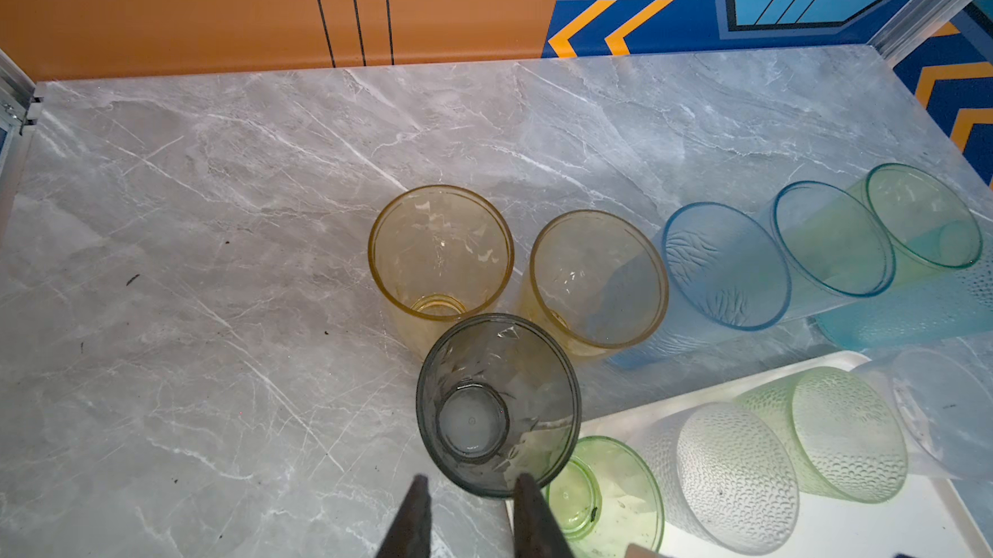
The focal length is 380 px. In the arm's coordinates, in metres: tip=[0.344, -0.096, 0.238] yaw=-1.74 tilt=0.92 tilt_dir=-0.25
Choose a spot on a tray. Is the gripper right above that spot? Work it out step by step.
Tray: at (847, 539)
Spot straight below the gripper: (449, 491)
Error right in the picture ≈ 0.338 m
Error up in the picture ≈ -0.040 m
Picture right, in the arm's axes = (cos(yaw), sin(yaw)) = (cos(-1.74), sin(-1.74)) = (-0.168, -0.986)
Picture up, in the arm's axes = (-sin(yaw), cos(yaw)) = (0.986, -0.168)
Move = error right × picture right + error up × picture up = 0.338 × (-0.168, -0.986) + (-0.040) × (0.986, -0.168) = (-0.096, -0.327) m
Target = tip + move = (0.344, -0.096) + (-0.096, -0.327) = (0.248, -0.423) m
Length of the move = √((-0.096)² + (-0.327)²) = 0.341 m
Lined up (within 0.02 m)? 0.341 ≥ 0.02, so no
